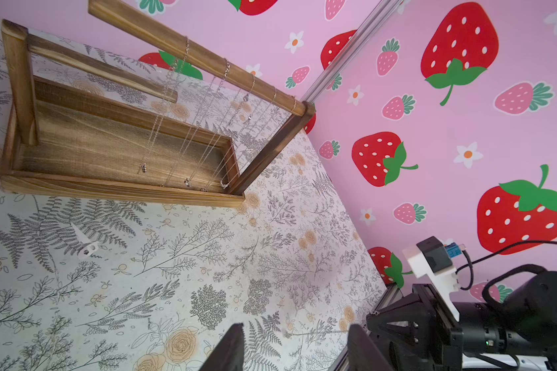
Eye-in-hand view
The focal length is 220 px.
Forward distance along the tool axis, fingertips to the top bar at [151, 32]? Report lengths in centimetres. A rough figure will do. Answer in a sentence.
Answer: The forward distance from the fingertips along the approach axis to the top bar at [151, 32] is 16 cm.
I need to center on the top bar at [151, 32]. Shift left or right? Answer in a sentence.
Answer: To center on the top bar at [151, 32], the arm must translate left.
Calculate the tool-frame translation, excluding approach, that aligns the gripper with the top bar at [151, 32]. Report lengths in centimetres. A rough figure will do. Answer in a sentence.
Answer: To line the gripper up with the top bar at [151, 32] in its own frame, it should move 12 cm to the left and 12 cm up.
